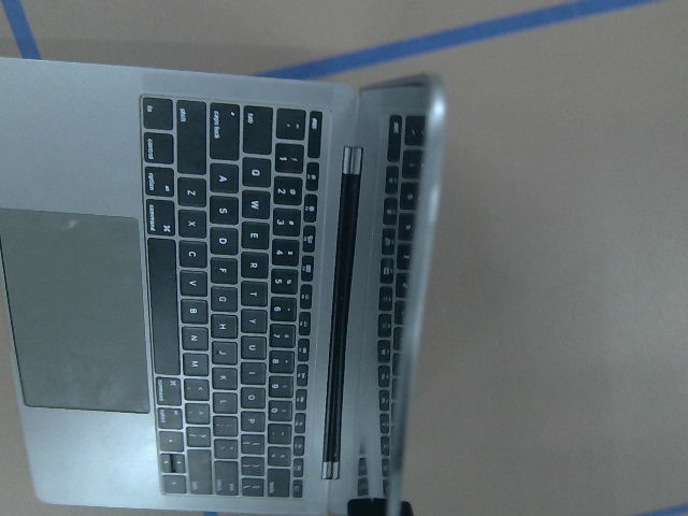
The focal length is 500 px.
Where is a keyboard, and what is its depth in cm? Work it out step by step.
Location: (232, 169)
Edge pixels: (150, 295), (311, 298)
Size in pixels = sqrt((311 - 150)**2 + (298 - 295)**2) = 161 px
Actual size ~ 9.2 cm
Depth = focal length * actual size / size in pixels = 500 * 9.2 / 161 = 28.6 cm
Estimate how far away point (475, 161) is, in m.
0.32
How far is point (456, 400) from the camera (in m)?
0.38
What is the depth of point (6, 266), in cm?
27.9
